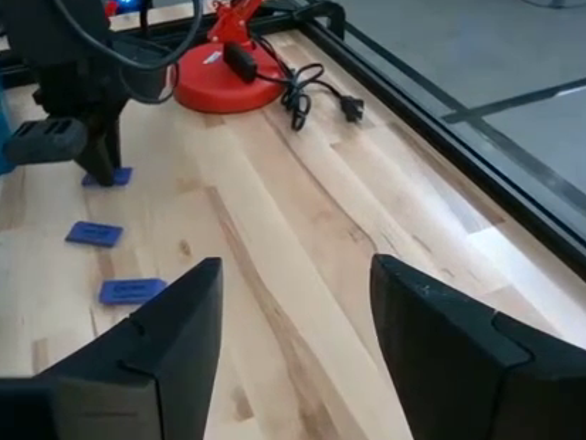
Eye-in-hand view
[INFO] the spot at (186, 227) observed depth: 16 inches
[INFO] the spot at (81, 263) depth estimate: 15 inches
[INFO] measured depth of the spot at (564, 2): 117 inches
[INFO] distance the spot at (548, 100) to the spot at (81, 263): 92 inches
[INFO] depth at the spot at (108, 271): 15 inches
